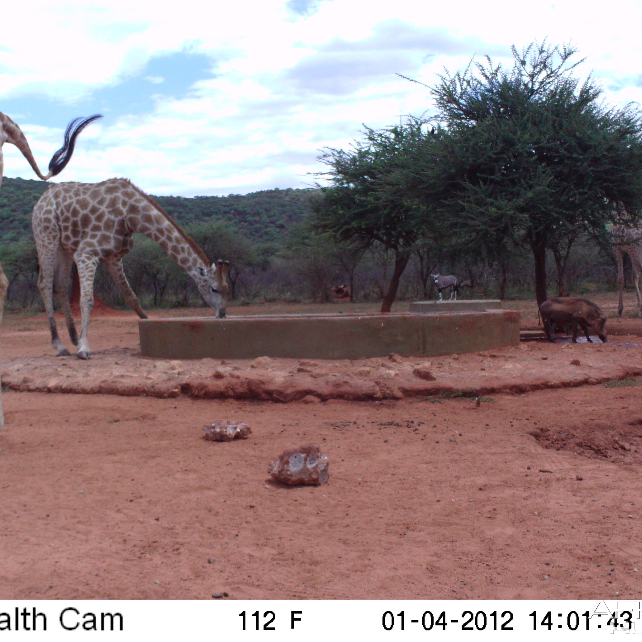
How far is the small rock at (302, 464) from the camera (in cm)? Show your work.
Edge pixels: (268, 467), (328, 467)
Actual size: about 35.2 cm
Size in the image = 328 - 268 = 60 px
Focal length: about 640 px
Distance from the camera = focal length * actual size / size in the image = 640 * 35.2 / 60 = 375.5 cm
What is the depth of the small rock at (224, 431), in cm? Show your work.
Edge pixels: (203, 430), (251, 430)
Actual size: about 36.2 cm
Size in the image = 251 - 203 = 48 px
Distance from the camera = focal length * actual size / size in the image = 640 * 36.2 / 48 = 482.7 cm
